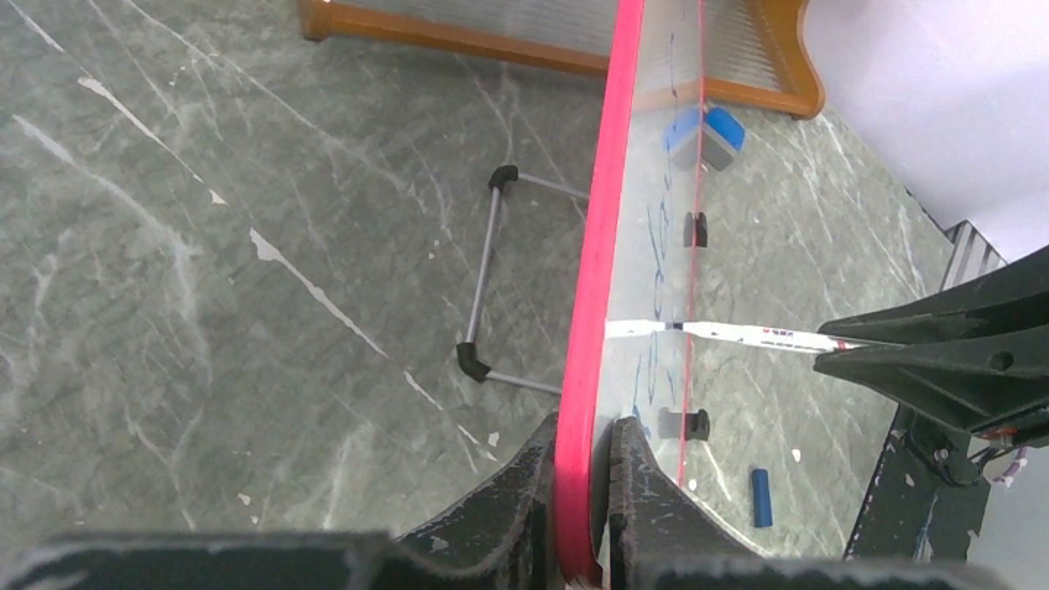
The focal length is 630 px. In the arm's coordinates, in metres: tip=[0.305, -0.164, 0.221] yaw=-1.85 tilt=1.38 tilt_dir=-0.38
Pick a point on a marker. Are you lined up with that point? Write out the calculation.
Marker: at (795, 341)
Going straight down, the gripper lands at: (592, 428)
Offset right in the picture ≈ 0.140 m
Offset up in the picture ≈ 0.090 m
Picture right, in the arm's axes = (cos(yaw), sin(yaw)) = (cos(-1.85), sin(-1.85)) = (-0.276, -0.961)
Picture up, in the arm's axes = (-sin(yaw), cos(yaw)) = (0.961, -0.276)
Move = offset right · picture right + offset up · picture up = 0.140 · (-0.276, -0.961) + 0.090 · (0.961, -0.276) = (0.048, -0.159) m
New position = tip + move = (0.305, -0.164) + (0.048, -0.159) = (0.353, -0.323) m
Distance to move = √(0.048² + (-0.159)²) = 0.166 m
Lined up (within 0.02 m)? 0.166 ≥ 0.02, so no
